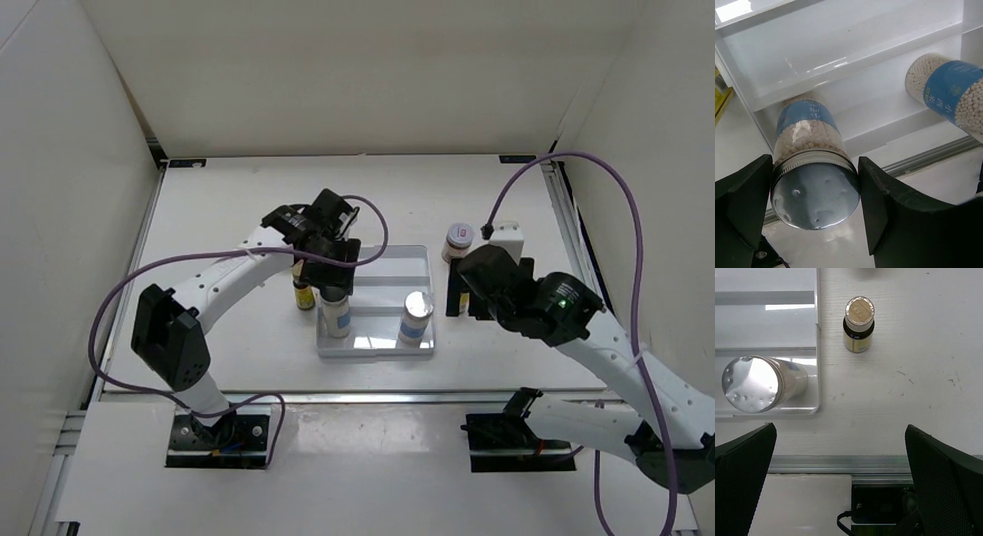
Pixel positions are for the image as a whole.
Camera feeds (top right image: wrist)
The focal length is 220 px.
How far forward until the jaws are level with the white cylinder bottle near (810,131) (inches)? Digits only.
Answer:
0.8
